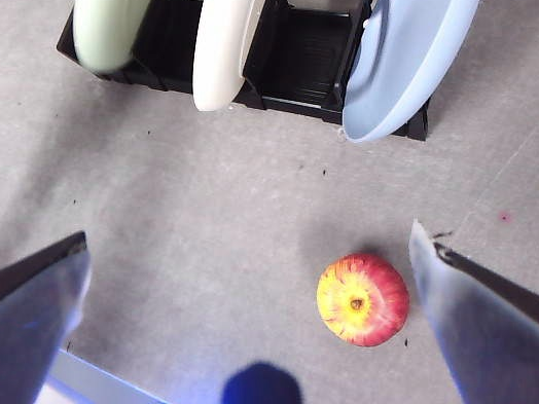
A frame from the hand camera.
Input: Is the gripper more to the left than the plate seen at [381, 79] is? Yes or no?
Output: Yes.
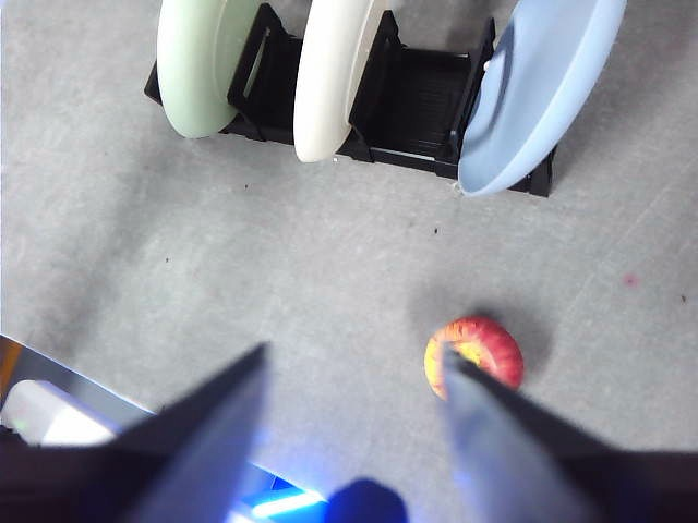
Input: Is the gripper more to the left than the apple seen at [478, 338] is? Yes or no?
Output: Yes.
